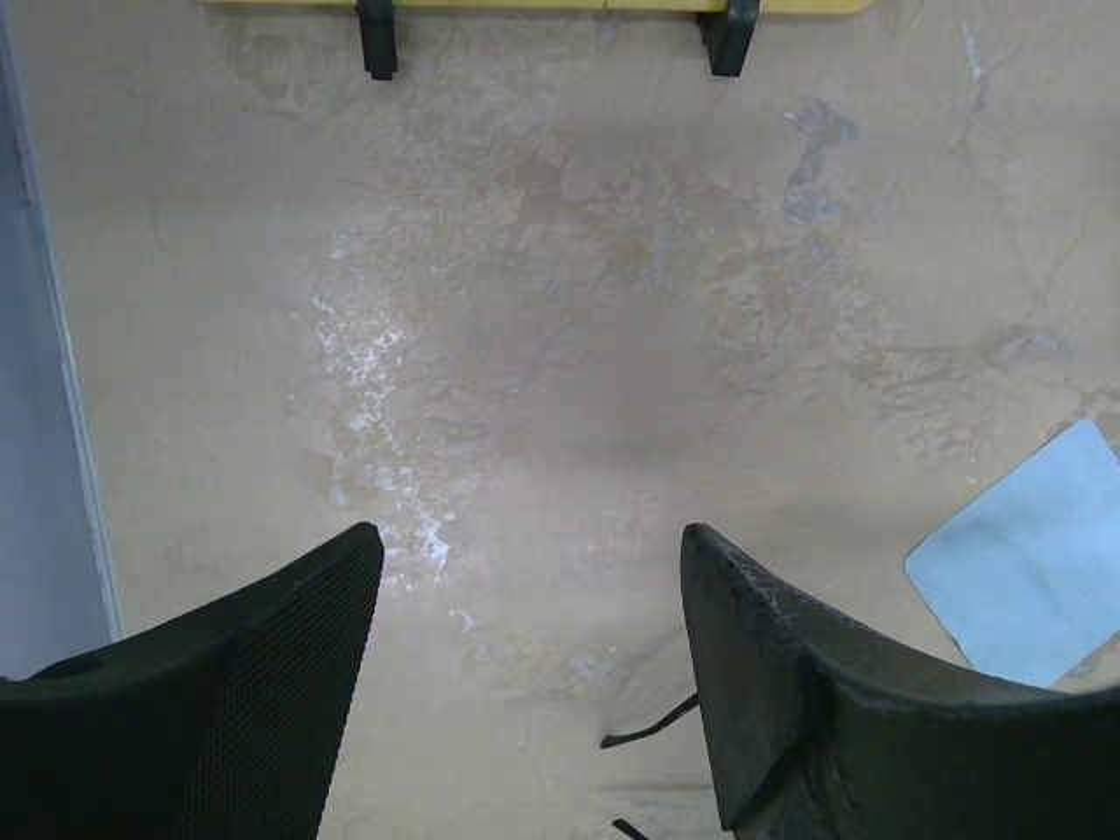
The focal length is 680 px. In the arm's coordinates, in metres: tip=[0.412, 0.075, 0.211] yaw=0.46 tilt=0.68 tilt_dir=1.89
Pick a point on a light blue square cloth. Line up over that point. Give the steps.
Light blue square cloth: pixel (1017, 576)
Going straight down, the gripper lands at: (502, 412)
Error right in the image ~ 0.304 m
Error up in the image ~ -0.101 m
Image right, in the arm's axes = (cos(yaw), sin(yaw)) = (cos(0.46), sin(0.46)) = (0.896, 0.444)
Image up, in the arm's axes = (-sin(yaw), cos(yaw)) = (-0.444, 0.896)
Move = error right * image right + error up * image up = 0.304 * (0.896, 0.444) + (-0.101) * (-0.444, 0.896) = (0.317, 0.044) m
New position = tip + move = (0.412, 0.075) + (0.317, 0.044) = (0.729, 0.119) m
Distance to move = sqrt(0.317**2 + 0.044**2) = 0.320 m
Lined up before the move (within 0.02 m)? 0.320 >= 0.02, so no
